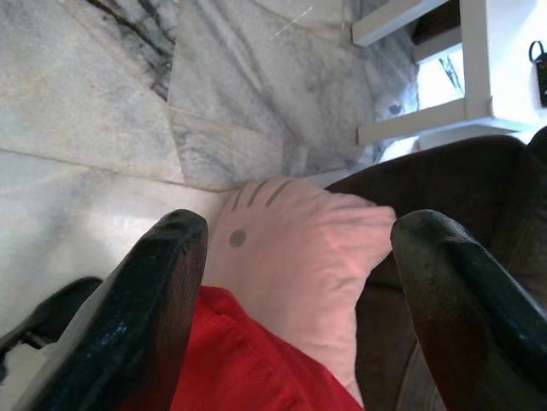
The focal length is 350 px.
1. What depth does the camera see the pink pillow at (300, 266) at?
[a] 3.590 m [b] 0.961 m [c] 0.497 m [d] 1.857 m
[c] 0.497 m
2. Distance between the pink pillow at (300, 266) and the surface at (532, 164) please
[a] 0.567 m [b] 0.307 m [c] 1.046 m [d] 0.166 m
[b] 0.307 m
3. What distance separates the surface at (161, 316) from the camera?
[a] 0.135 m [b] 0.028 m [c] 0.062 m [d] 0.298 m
[c] 0.062 m
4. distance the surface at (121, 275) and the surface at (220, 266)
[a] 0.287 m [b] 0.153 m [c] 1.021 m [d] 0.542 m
[d] 0.542 m
